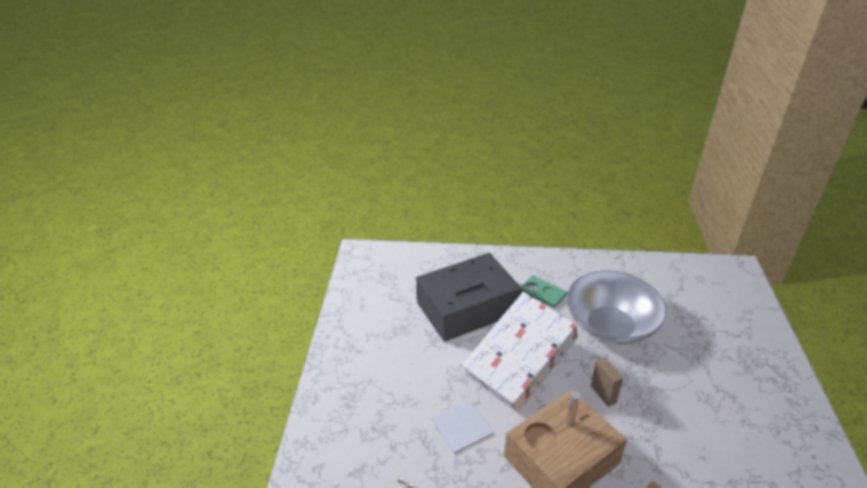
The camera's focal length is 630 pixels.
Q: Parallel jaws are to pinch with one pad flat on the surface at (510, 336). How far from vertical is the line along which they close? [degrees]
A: 21 deg
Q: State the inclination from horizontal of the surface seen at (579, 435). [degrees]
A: 0 deg
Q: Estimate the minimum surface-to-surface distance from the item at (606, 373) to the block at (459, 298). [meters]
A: 0.195 m
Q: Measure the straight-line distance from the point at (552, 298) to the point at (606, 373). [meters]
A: 0.233 m
